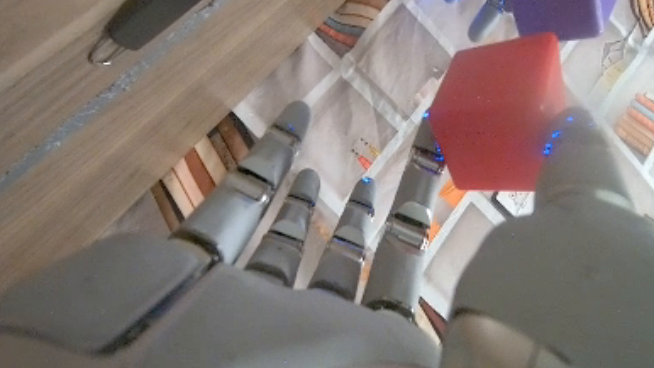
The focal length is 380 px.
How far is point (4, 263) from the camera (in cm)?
34.7
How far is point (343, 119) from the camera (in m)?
0.634
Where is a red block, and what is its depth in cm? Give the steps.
Position in the image: (498, 102)
Edges: (431, 112), (558, 112)
Size in the image = 558 − 431 = 127 px
Physical size ≈ 4.1 cm
Distance from the camera = focal length × physical size ÷ size in the image = 380 × 4.1 ÷ 127 = 12.3 cm
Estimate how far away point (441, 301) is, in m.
0.641
